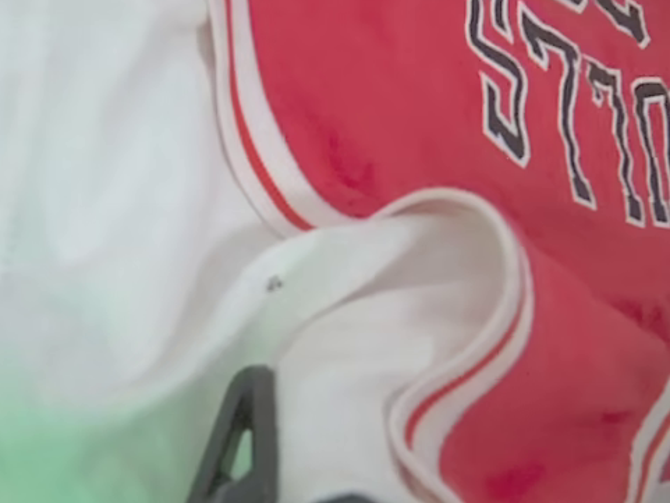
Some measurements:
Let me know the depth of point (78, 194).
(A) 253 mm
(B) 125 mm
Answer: (B)
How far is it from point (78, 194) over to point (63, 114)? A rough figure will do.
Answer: 16 mm.
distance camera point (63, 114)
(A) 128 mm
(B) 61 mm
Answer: (A)
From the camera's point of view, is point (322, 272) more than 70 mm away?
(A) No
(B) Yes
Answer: (B)
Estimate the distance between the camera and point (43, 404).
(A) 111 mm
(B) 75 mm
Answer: (A)
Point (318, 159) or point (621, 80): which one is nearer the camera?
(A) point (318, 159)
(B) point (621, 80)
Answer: (A)
